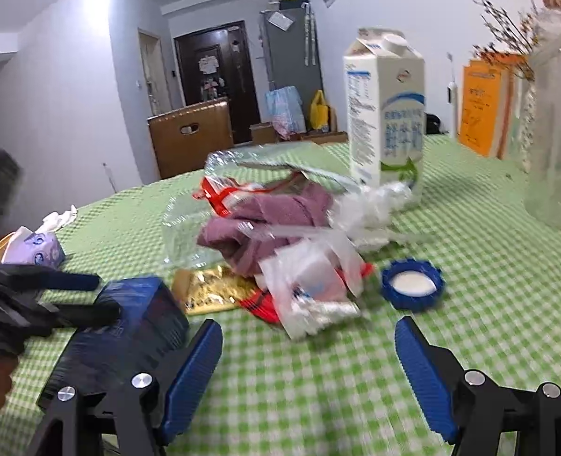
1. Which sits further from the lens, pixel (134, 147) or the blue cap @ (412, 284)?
Pixel (134, 147).
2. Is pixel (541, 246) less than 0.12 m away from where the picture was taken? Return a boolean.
False
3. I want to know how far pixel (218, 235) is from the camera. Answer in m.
0.250 m.
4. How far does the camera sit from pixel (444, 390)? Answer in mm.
64 mm.
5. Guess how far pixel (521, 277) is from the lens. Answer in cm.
20.1 cm.
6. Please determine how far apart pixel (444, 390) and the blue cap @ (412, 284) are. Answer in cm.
16.4 cm.
